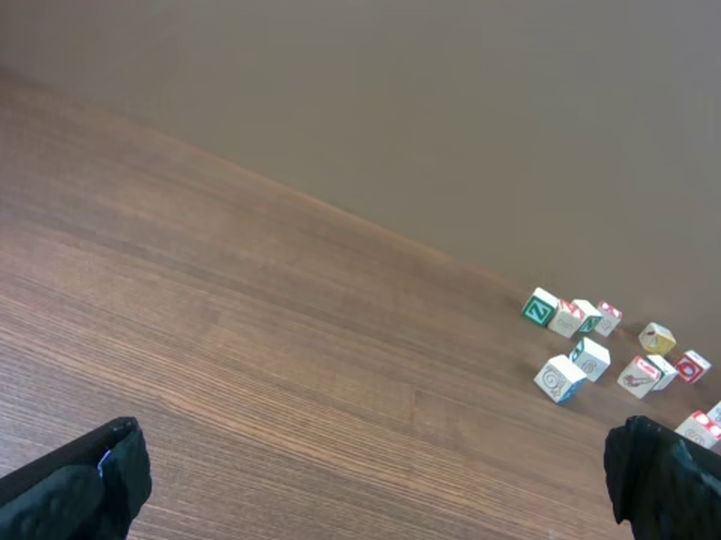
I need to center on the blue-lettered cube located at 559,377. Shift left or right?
Going by the photo, right.
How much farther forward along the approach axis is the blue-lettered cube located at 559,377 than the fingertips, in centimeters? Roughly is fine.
It's 29 centimeters.
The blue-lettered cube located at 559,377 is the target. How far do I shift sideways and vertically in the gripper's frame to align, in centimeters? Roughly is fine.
The gripper should go 16 centimeters to the right and 22 centimeters down.
